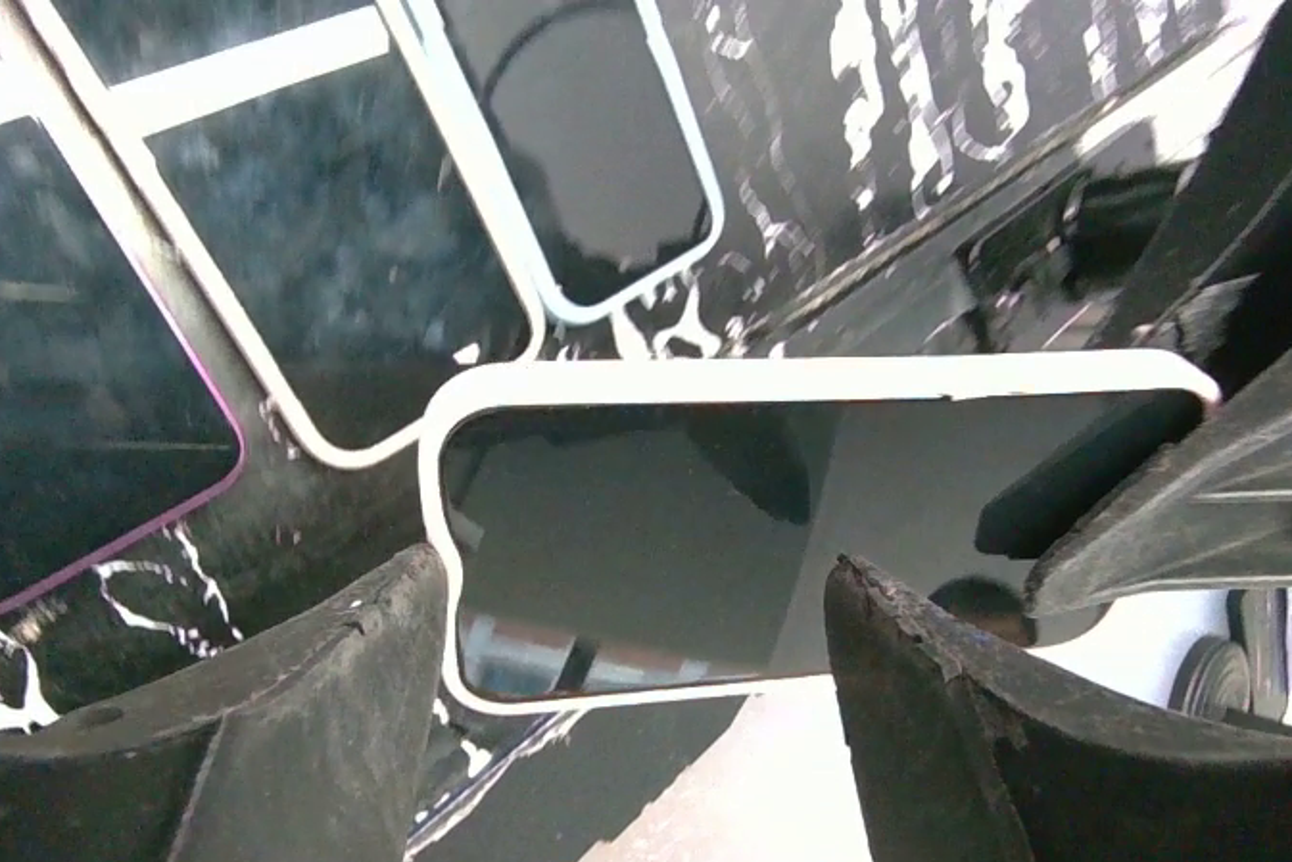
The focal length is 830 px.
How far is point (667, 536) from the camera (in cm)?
15.1
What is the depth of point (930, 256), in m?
0.371
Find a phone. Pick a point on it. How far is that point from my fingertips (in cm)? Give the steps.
Where the fingertips would meet: at (637, 568), depth ≈ 14.9 cm
Phone: at (651, 490), depth ≈ 14.4 cm
Ahead = object depth − fingertip depth = 14.4 − 14.9 = -0.5 cm
Right of the fingertips ≈ 0.2 cm
Down from the fingertips ≈ -1.4 cm
Straight-line distance = √(ahead² + right² + down²) = √((-0.5)² + 0.2² + (-1.4)²) = 1.5 cm
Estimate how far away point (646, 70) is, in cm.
25.7
